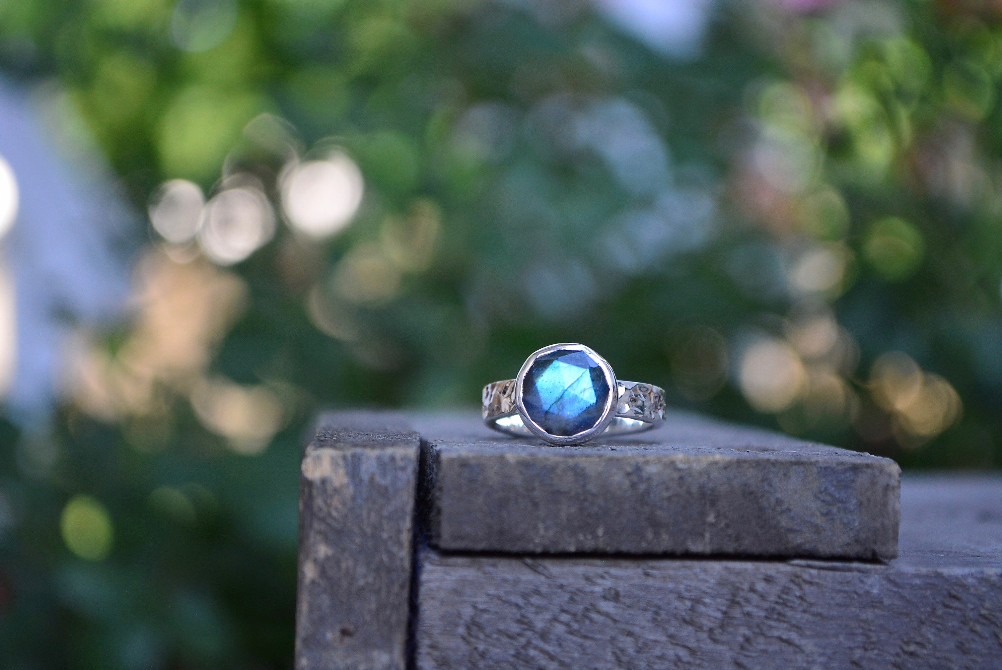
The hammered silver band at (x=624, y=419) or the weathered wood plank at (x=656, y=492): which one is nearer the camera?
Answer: The weathered wood plank is the nearer one.
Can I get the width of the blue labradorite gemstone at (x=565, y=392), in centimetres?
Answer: Maybe 1.0 cm.
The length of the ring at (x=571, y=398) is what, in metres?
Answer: Looks like 0.022 m.
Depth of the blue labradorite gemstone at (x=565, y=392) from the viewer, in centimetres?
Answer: The blue labradorite gemstone at (x=565, y=392) sits about 13.9 cm away.
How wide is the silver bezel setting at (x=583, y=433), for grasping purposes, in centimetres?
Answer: Roughly 1.2 cm.
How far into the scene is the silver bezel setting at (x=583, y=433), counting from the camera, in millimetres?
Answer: The silver bezel setting at (x=583, y=433) sits about 139 mm away.
